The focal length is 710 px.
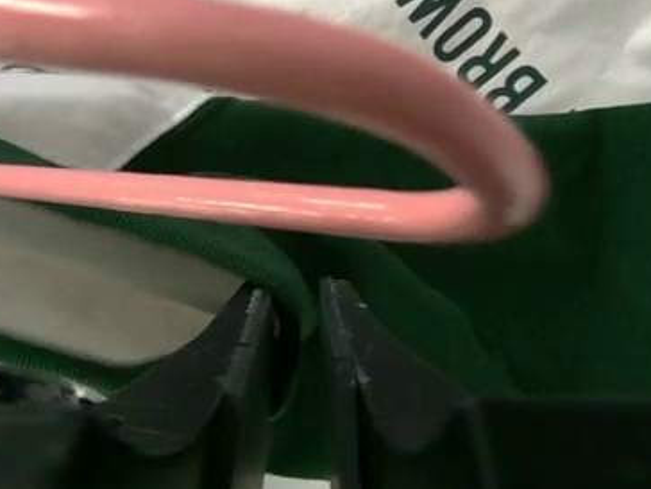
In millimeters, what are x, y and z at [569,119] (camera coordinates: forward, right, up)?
(305, 105, 54)

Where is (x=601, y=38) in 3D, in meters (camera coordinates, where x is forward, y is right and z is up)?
(0.331, 0.130, 0.097)

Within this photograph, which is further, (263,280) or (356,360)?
(263,280)

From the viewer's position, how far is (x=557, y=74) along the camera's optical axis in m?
0.34

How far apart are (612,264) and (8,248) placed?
0.727 ft

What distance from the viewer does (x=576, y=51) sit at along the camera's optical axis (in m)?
0.34

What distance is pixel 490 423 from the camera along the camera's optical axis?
3.8 centimetres

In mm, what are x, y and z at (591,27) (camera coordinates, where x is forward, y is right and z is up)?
(334, 127, 104)

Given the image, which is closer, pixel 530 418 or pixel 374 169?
pixel 530 418

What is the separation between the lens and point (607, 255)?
281mm

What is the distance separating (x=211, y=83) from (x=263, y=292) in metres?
0.08

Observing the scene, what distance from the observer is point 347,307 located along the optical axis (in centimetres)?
12.3

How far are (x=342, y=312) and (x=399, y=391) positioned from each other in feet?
0.11

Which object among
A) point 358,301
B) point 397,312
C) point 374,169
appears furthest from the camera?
point 374,169

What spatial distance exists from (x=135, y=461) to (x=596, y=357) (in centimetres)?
25.7

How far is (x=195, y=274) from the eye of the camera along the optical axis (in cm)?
15.7

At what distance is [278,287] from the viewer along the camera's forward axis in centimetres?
13.9

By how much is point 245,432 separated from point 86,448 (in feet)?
0.20

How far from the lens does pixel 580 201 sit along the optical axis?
0.29m

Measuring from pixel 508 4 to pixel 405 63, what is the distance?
32.8 centimetres

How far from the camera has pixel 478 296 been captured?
0.27 metres

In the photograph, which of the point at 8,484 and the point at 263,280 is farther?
the point at 263,280

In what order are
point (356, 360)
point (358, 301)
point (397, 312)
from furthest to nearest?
point (397, 312) → point (358, 301) → point (356, 360)
